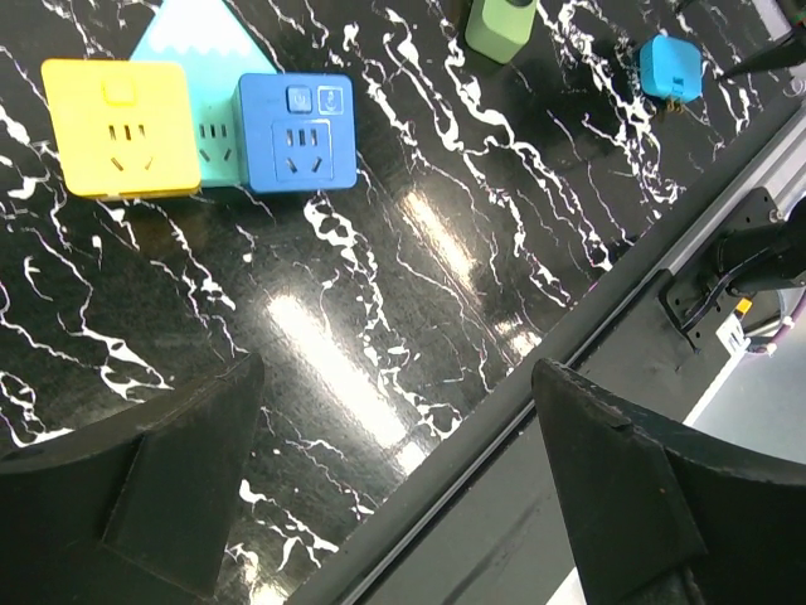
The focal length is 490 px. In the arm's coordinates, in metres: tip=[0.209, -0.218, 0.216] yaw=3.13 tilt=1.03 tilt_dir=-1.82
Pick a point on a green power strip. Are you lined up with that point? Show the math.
Green power strip: pixel (499, 25)
Where the gripper would land, going straight down: (291, 366)
Gap right in the picture ≈ 0.147 m
Gap up in the picture ≈ 0.272 m
Picture right, in the arm's axes = (cos(yaw), sin(yaw)) = (cos(3.13), sin(3.13)) = (-1.000, 0.012)
Picture up, in the arm's axes = (-sin(yaw), cos(yaw)) = (-0.012, -1.000)
Move = gap right × picture right + gap up × picture up = 0.147 × (-1.000, 0.012) + 0.272 × (-0.012, -1.000) = (-0.150, -0.270) m
Goal = tip + move = (0.209, -0.218) + (-0.150, -0.270) = (0.059, -0.488) m
Distance to move = √((-0.150)² + (-0.270)²) = 0.309 m
Lined up (within 0.02 m)? 0.309 ≥ 0.02, so no
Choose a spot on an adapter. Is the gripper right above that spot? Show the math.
Adapter: pixel (119, 112)
Where the gripper would land, going straight down: (291, 366)
Gap right in the picture ≈ -0.099 m
Gap up in the picture ≈ 0.118 m
Picture right, in the arm's axes = (cos(yaw), sin(yaw)) = (cos(3.13), sin(3.13)) = (-1.000, 0.012)
Picture up, in the arm's axes = (-sin(yaw), cos(yaw)) = (-0.012, -1.000)
Move = gap right × picture right + gap up × picture up = -0.099 × (-1.000, 0.012) + 0.118 × (-0.012, -1.000) = (0.098, -0.119) m
Goal = tip + move = (0.209, -0.218) + (0.098, -0.119) = (0.307, -0.337) m
Distance to move = √(0.098² + (-0.119)²) = 0.154 m
Lined up (within 0.02 m)? 0.154 ≥ 0.02, so no
